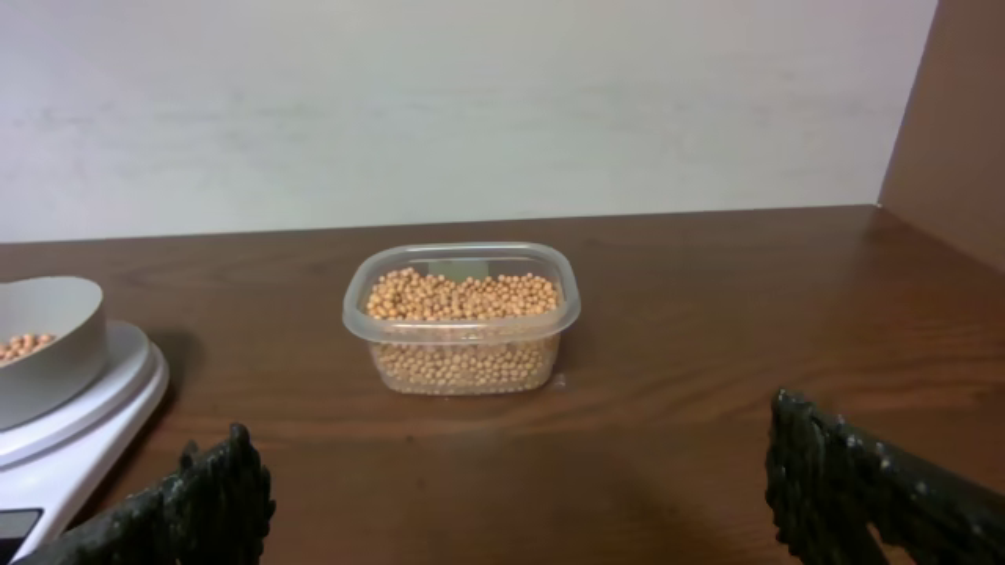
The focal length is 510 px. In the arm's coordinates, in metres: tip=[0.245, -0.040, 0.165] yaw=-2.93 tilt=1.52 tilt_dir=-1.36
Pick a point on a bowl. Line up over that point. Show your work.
Bowl: pixel (65, 339)
Where the gripper would land: below the picture
Error right in the picture ≈ -0.255 m
Error up in the picture ≈ 0.178 m
Picture right, in the arm's axes = (cos(yaw), sin(yaw)) = (cos(-2.93), sin(-2.93)) = (-0.978, -0.210)
Picture up, in the arm's axes = (-sin(yaw), cos(yaw)) = (0.210, -0.978)
Move = error right · picture right + error up · picture up = -0.255 · (-0.978, -0.210) + 0.178 · (0.210, -0.978) = (0.287, -0.121) m
New position = tip + move = (0.245, -0.040) + (0.287, -0.121) = (0.532, -0.161) m
Length of the move = √(0.287² + (-0.121)²) = 0.311 m
Lined up before the move (within 0.02 m)? 0.311 ≥ 0.02, so no
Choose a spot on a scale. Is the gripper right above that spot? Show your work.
Scale: pixel (95, 424)
Where the gripper would land: below the picture
Error right in the picture ≈ -0.255 m
Error up in the picture ≈ 0.170 m
Picture right, in the arm's axes = (cos(yaw), sin(yaw)) = (cos(-2.93), sin(-2.93)) = (-0.978, -0.210)
Picture up, in the arm's axes = (-sin(yaw), cos(yaw)) = (0.210, -0.978)
Move = error right · picture right + error up · picture up = -0.255 · (-0.978, -0.210) + 0.170 · (0.210, -0.978) = (0.285, -0.113) m
New position = tip + move = (0.245, -0.040) + (0.285, -0.113) = (0.530, -0.153) m
Length of the move = √(0.285² + (-0.113)²) = 0.307 m
Lined up (within 0.02 m)? 0.307 ≥ 0.02, so no
